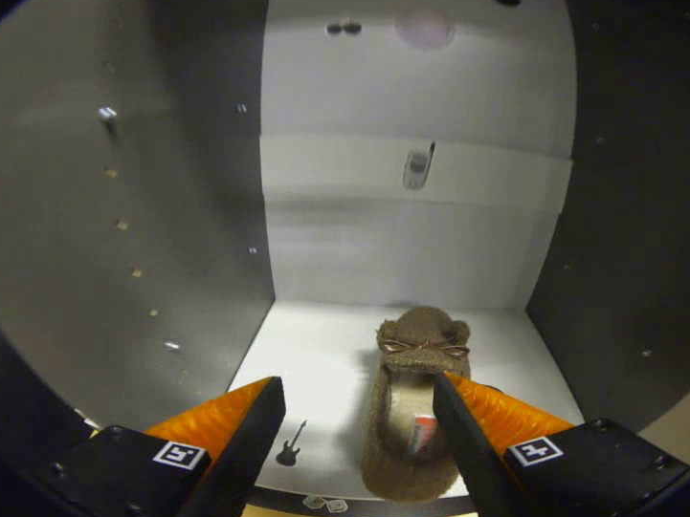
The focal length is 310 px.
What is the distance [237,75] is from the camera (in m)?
0.217

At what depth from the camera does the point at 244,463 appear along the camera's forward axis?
0.268 feet

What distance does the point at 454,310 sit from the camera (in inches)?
14.93

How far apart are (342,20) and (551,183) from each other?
0.973 ft

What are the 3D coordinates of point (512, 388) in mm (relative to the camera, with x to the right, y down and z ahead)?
(162, 149, 252)

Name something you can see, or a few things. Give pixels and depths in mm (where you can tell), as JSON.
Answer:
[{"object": "white back panel", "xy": [411, 181], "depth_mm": 303}, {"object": "white bottom shelf", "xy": [317, 355], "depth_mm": 308}, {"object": "fuzzy brown slipper", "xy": [411, 410]}]

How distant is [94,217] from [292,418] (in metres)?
0.227

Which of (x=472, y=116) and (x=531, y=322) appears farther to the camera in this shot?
(x=531, y=322)

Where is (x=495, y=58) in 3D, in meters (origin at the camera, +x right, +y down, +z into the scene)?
(0.147, -0.230, 0.225)

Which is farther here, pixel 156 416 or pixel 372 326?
pixel 372 326

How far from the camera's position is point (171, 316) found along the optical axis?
18.1cm

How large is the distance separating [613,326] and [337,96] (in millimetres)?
355

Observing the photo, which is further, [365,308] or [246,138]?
[365,308]

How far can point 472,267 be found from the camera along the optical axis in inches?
13.65

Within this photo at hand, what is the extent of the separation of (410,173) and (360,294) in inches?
6.97

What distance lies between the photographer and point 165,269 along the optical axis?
0.174m

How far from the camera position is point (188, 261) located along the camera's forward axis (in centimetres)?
19.9

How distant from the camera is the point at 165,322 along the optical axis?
0.569ft
